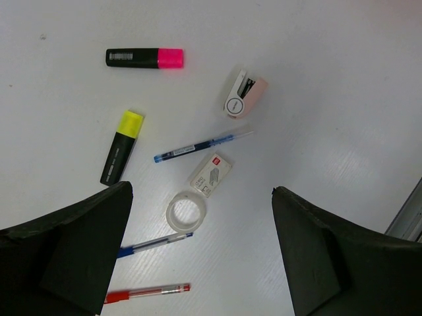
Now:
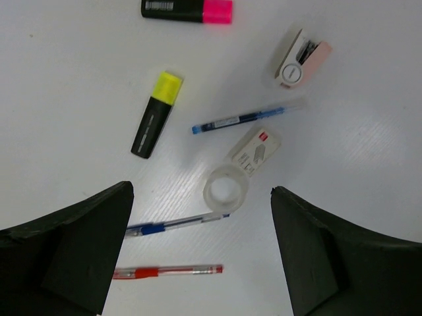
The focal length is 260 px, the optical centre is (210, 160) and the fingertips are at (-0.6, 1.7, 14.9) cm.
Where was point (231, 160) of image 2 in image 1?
[190, 184]
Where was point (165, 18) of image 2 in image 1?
[127, 66]
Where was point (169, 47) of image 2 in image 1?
[131, 90]
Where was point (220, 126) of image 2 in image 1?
[178, 154]
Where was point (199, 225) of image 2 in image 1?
[165, 246]
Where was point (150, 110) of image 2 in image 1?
[116, 144]
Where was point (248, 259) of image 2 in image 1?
[213, 276]
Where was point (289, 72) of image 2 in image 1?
[232, 105]
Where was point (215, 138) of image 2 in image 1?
[175, 165]
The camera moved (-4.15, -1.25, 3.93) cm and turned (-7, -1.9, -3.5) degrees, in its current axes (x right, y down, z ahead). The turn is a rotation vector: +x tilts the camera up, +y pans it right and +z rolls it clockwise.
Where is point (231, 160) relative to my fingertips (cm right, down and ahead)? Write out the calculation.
Match in image 1: (190, 184)
Lens distortion: small
With the camera's turn undone = (190, 184) rotated by (7, 1.9, 3.5) degrees = (198, 151)
Parallax in x = 198 - 231 = -33 px
Pixels from centre = 198 - 210 = -12 px
Depth = (focal length * move right - pixels from centre * move ahead) / parallax = (260 * (-4.15) - (-12) * 3.93) / (-33) = (-1079 - (-47.16)) / (-33) = -1031.84 / (-33) = 31.3 cm
Right of the camera = (x - centre x) * depth / focal length = (231 - 210) * 31.3 / 260 = 2.5 cm
Down from the camera = (y - centre y) * depth / focal length = (160 - 160) * 31.3 / 260 = 0.0 cm
From the fingertips = (right, down, depth) - fingertips = (2.5, 0.0, 31.3) - (-0.6, 1.7, 14.9) = (3.1, -1.7, 16.4) cm
Would the fingertips close on that exact spot? no
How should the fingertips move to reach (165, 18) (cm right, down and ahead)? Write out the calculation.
Match in image 1: (127, 66)
Lens distortion: small
With the camera's turn undone = (127, 66) rotated by (7, 1.9, 3.5) degrees = (139, 24)
Parallax in x = 139 - 165 = -26 px
Pixels from centre = 139 - 210 = -71 px
Depth = (focal length * move right - pixels from centre * move ahead) / parallax = (260 * (-4.15) - (-71) * 3.93) / (-26) = (-1079 - (-279.03)) / (-26) = -799.97 / (-26) = 30.8 cm
Right of the camera ~ -5.4 cm
Down from the camera ~ -17.0 cm
From the fingertips = (right, down, depth) - fingertips = (-5.4, -17.0, 30.8) - (-0.6, 1.7, 14.9) = (-4.8, -18.7, 15.9) cm
Would the fingertips close on that exact spot? no
